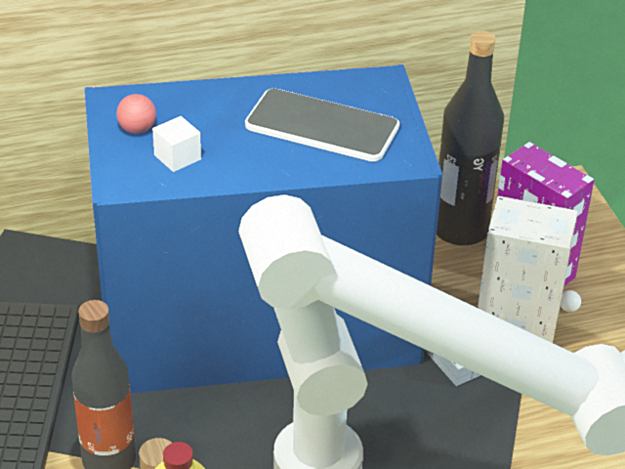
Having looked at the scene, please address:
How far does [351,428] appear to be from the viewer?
166.2 centimetres

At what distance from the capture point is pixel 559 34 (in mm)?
3778

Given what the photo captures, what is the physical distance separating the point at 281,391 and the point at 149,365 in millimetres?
159

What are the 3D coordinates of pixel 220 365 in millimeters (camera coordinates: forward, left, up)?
(1730, 108, -154)

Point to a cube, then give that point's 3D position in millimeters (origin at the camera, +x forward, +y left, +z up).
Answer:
[177,144], at (1568, 143, 96)

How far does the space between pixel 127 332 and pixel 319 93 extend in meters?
0.350

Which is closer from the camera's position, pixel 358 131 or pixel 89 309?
pixel 89 309

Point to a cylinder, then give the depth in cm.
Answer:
[152, 452], 163.2 cm

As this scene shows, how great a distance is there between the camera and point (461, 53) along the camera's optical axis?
2233 millimetres

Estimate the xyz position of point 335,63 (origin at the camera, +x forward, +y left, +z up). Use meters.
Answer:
(2.177, -0.034, 0.252)

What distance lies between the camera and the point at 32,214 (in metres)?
2.198

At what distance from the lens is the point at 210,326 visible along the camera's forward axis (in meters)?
1.685

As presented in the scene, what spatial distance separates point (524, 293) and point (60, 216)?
0.785m

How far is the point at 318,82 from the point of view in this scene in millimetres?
1717

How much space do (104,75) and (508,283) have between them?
0.676 meters

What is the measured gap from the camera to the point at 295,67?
7.091 feet

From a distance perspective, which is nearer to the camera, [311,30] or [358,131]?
[358,131]

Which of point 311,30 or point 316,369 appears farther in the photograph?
point 311,30

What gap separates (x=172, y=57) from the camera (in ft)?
6.848
